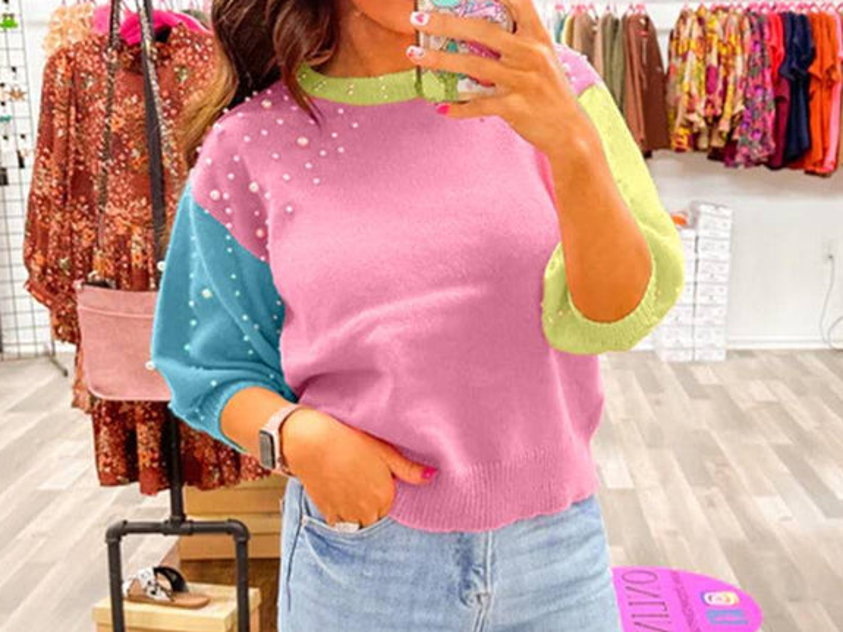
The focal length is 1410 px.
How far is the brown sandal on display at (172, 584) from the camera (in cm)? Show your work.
Endpoints: (125, 587), (210, 598)
Real span ~ 17.6 cm
Apparent span = sqrt((210 - 125)**2 + (598 - 587)**2) = 86 px
Distance from the camera = focal length * real span / apparent span = 1410 * 17.6 / 86 = 288.6 cm
